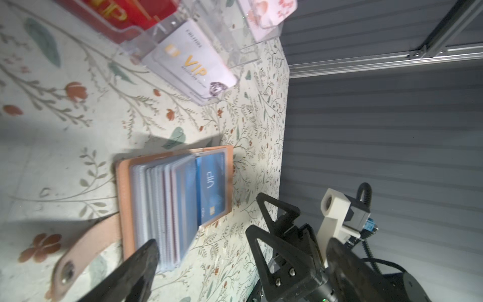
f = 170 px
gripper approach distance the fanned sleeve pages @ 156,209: 5.1 cm
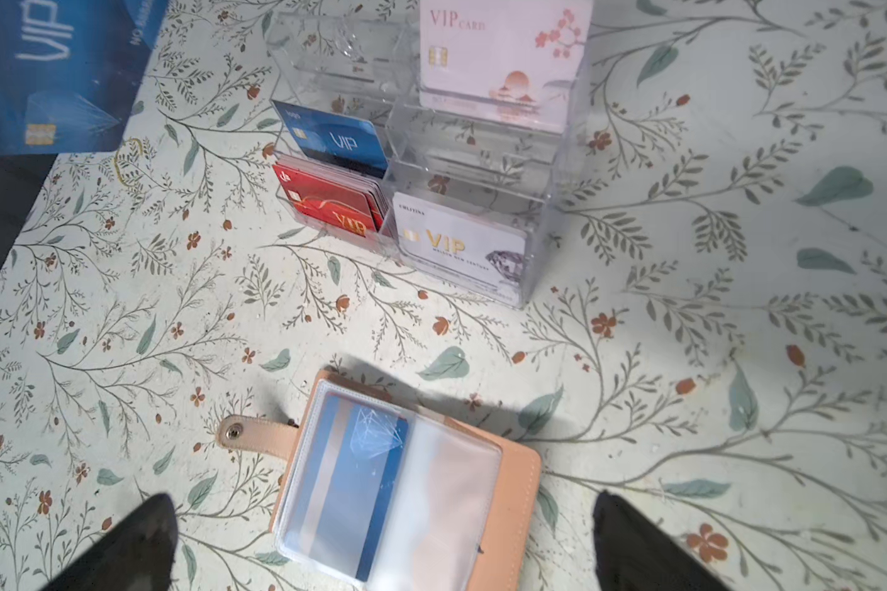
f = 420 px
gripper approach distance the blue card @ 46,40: 7.7 cm
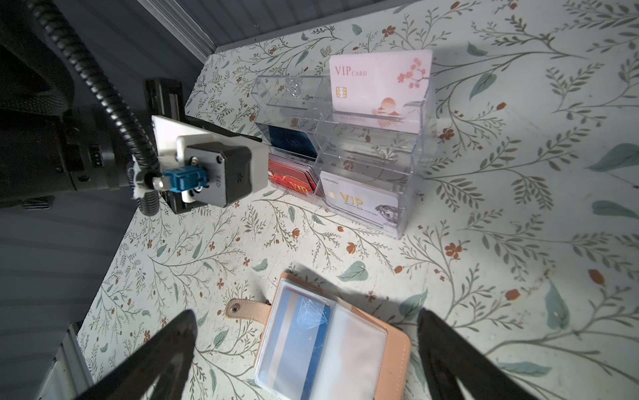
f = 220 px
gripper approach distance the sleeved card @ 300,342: 7.7 cm
